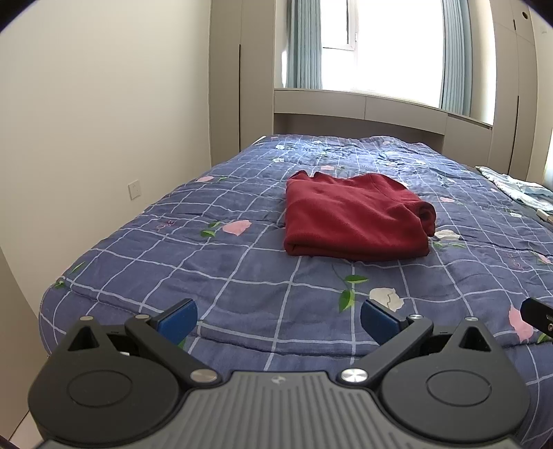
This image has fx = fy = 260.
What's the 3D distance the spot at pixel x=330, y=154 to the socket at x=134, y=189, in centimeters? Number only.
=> 105.4
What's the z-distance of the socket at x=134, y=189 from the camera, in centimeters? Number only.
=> 124.8
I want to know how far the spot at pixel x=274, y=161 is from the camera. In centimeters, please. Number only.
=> 79.8
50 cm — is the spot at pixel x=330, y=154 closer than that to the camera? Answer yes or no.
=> no
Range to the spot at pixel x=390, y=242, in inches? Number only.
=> 12.2
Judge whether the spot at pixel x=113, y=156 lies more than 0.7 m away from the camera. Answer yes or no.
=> yes
